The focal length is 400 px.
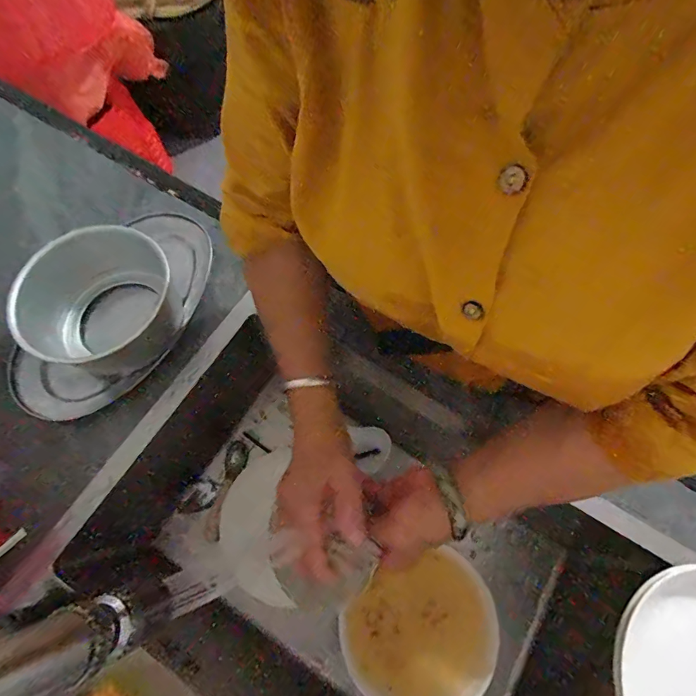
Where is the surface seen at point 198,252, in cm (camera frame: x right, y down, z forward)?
(-19.1, -12.2, 51.8)

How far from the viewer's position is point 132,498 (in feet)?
1.74

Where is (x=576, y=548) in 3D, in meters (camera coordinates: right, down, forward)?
(0.314, 0.275, 0.554)

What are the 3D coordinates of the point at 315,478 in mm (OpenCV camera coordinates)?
(-29, 118, 364)

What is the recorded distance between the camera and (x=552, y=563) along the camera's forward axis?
1.853ft

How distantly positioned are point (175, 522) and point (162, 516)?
1.9 centimetres

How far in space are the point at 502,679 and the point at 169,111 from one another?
5.347ft

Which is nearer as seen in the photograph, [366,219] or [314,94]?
[314,94]

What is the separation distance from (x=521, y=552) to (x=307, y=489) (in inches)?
16.51

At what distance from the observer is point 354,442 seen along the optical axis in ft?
1.22

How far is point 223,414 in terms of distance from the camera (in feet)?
2.01

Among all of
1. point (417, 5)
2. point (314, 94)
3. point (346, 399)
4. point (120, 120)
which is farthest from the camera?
point (120, 120)

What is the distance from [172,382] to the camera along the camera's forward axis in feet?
1.52

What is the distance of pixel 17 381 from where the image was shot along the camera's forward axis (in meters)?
0.43

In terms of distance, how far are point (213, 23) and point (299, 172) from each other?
1403 millimetres

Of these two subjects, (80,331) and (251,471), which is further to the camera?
(251,471)

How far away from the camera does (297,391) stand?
14.58 inches

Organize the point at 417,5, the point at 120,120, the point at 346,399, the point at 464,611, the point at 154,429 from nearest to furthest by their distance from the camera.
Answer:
the point at 417,5
the point at 346,399
the point at 154,429
the point at 464,611
the point at 120,120

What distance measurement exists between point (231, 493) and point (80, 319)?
0.32 m

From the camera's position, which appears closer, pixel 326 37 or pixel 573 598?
pixel 326 37

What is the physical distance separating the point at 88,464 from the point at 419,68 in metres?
0.48

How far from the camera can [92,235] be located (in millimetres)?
455

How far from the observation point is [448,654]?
50.8cm
